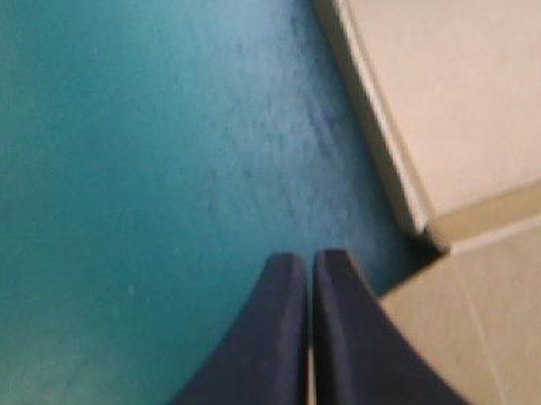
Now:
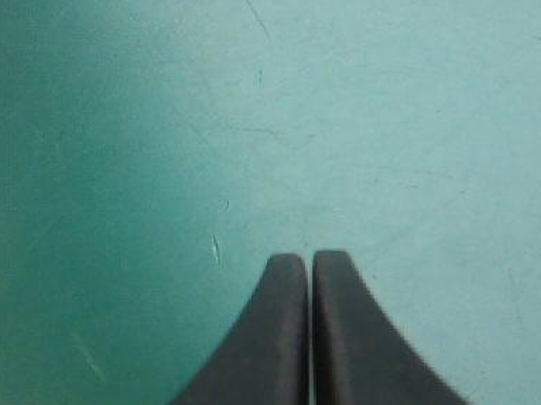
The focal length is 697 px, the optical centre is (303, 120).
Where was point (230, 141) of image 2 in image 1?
out of view
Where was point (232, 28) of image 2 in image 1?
hidden
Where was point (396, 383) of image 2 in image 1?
on the gripper
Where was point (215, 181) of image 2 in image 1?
out of view
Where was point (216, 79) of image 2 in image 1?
out of view
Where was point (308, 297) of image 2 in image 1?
on the gripper
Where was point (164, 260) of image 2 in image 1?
out of view
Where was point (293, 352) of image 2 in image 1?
on the gripper
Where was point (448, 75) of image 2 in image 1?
out of view
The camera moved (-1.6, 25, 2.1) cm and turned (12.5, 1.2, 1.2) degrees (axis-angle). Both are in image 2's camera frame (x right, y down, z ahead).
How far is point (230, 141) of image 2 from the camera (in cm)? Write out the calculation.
In image 1: out of view, so can't triangulate
Depth by eye ≈ 26.8 cm
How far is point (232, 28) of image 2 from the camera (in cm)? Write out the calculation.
In image 1: hidden, so can't triangulate
Depth by eye ≈ 28.8 cm
